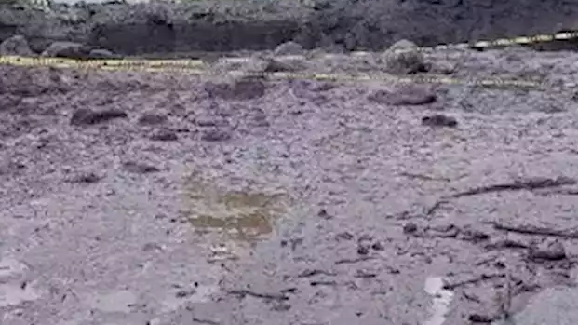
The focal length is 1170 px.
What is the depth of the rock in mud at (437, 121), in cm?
1050.0
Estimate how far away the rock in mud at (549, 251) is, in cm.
593.0
